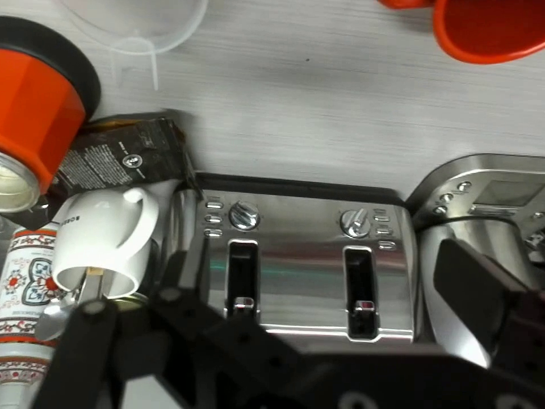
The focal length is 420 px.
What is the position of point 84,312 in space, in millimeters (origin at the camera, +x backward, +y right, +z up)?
(-102, -48, -27)

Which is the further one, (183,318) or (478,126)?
(478,126)

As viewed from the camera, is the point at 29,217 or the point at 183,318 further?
the point at 29,217

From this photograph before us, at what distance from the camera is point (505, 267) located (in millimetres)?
503

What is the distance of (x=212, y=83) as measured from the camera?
357mm

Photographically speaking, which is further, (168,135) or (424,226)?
(424,226)

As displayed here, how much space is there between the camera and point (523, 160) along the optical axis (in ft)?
1.506

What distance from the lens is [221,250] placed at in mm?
403

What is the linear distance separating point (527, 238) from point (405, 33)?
1.287ft

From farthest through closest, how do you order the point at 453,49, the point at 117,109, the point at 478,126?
1. the point at 478,126
2. the point at 117,109
3. the point at 453,49

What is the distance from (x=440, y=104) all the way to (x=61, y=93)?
325 mm

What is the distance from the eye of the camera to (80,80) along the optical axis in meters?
0.326

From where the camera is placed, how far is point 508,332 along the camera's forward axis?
9.8 centimetres

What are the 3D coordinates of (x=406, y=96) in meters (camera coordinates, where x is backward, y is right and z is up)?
(-0.383, 0.119, 0.096)

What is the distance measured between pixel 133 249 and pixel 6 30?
20.3 centimetres

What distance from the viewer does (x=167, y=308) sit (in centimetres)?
10.9

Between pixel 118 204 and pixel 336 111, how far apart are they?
23.4 cm

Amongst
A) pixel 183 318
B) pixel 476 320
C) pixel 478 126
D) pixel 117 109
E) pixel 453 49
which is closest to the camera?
pixel 183 318

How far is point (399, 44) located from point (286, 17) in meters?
0.094

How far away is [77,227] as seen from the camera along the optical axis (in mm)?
395

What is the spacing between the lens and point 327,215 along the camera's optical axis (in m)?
0.451

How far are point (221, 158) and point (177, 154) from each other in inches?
2.08

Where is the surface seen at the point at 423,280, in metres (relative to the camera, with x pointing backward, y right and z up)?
(-0.437, 0.153, -0.078)
